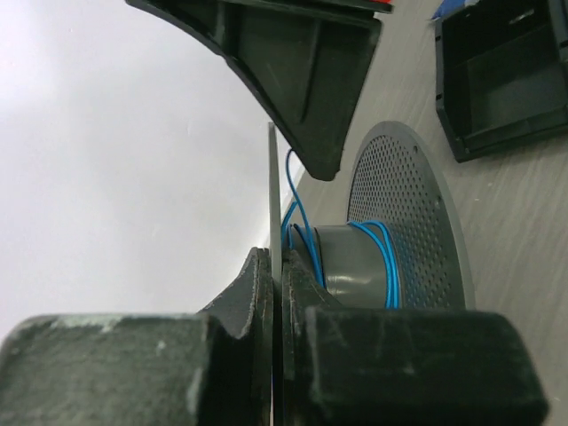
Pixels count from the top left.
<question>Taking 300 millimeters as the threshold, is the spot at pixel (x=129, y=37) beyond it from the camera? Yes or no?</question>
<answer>yes</answer>
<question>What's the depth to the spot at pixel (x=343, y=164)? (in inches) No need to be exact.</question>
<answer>23</answer>
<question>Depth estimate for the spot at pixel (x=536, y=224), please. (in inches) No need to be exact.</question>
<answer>13</answer>
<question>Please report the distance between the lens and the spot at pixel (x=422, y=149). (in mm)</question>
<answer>148</answer>
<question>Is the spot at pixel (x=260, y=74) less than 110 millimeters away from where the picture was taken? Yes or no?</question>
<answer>no</answer>
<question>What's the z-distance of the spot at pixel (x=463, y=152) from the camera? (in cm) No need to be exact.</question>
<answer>38</answer>
